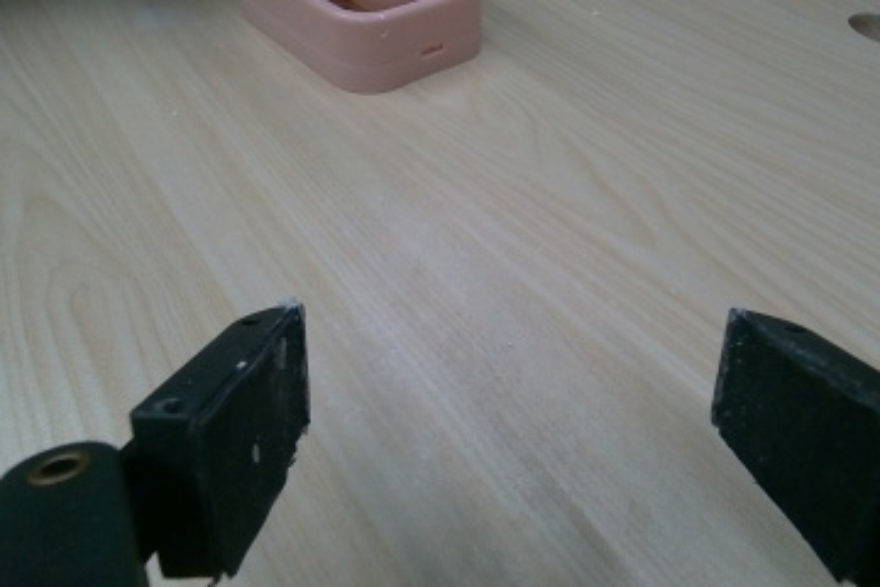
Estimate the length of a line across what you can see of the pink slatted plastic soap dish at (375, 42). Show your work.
Real size ≈ 9.6 cm
Opposite edges: (282, 46), (480, 46)
Apparent size = 480 − 282 = 198 px
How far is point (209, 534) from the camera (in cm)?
6.6
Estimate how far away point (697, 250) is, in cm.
18.6
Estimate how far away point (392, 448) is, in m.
0.14
